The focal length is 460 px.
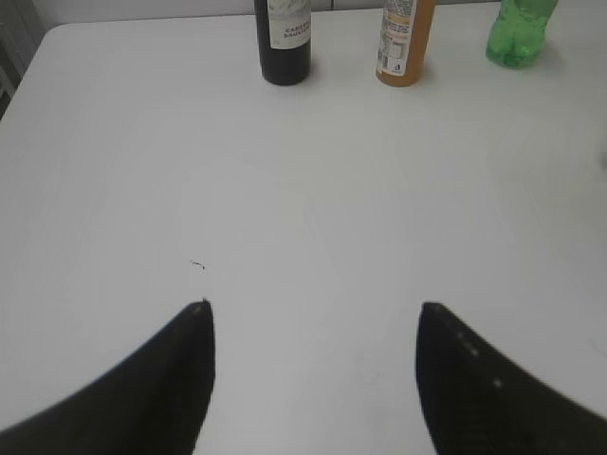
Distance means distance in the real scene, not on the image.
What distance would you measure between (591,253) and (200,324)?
392mm

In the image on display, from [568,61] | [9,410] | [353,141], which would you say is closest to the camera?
[9,410]

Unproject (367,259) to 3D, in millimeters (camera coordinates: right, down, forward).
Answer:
(51, 38, 391)

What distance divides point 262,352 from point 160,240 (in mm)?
138

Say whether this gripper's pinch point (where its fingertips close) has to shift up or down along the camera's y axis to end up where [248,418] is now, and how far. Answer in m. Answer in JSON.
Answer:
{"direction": "down", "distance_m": 0.104}

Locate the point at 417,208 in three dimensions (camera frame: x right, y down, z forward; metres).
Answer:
(0.102, -0.006, 0.426)

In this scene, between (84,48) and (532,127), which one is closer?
(532,127)

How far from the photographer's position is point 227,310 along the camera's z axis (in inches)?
14.29

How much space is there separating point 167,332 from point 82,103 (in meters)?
0.496

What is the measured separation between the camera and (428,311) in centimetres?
11.2

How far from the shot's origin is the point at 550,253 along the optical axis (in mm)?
394

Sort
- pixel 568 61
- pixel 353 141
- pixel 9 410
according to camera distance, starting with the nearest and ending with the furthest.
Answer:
1. pixel 9 410
2. pixel 353 141
3. pixel 568 61

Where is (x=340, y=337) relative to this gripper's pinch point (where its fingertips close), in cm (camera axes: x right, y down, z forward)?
(2.3, 6.0, 22.7)

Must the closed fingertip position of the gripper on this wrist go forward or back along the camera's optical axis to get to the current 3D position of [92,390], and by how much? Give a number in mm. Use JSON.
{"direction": "back", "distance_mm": 42}

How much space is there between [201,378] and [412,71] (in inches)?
19.42

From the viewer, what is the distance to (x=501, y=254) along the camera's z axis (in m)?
0.393

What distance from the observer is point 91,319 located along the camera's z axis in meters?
0.357

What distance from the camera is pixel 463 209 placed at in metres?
0.425

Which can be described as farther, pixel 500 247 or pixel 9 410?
pixel 500 247

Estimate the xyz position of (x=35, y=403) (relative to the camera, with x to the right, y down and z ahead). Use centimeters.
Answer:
(-18.3, 12.8, 31.8)

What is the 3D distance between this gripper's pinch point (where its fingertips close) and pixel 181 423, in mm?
39

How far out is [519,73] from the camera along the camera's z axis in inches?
22.23

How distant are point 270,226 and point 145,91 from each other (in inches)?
9.69

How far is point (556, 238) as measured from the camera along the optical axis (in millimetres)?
404

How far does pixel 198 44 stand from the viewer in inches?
23.71

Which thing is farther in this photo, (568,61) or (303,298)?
(568,61)

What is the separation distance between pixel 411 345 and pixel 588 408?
0.397ft
